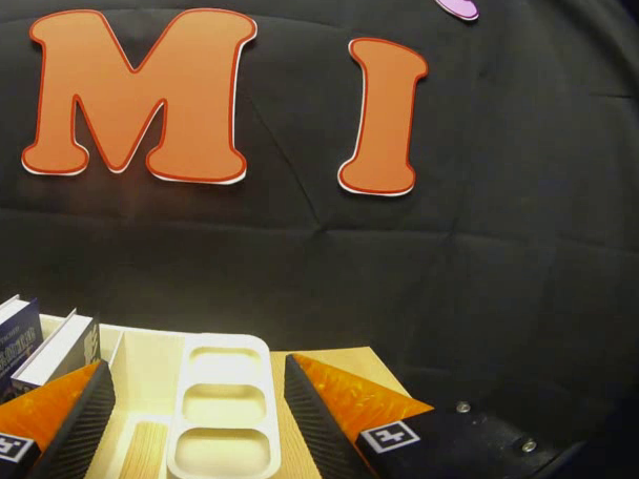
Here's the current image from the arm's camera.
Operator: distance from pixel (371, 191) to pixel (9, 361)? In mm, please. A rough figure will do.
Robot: 542 mm.
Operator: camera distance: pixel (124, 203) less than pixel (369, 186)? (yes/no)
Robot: Yes.
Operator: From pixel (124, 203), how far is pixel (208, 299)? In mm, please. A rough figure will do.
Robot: 229 mm.
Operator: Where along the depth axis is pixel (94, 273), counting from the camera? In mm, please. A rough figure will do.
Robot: 453 mm.
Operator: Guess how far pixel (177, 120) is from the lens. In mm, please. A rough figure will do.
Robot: 391 mm.
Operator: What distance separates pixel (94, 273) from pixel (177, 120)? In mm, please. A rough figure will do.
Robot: 316 mm.
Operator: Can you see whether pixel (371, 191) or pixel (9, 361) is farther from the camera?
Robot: Pixel (371, 191).
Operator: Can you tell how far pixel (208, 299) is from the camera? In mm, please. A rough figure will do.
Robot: 530 mm.
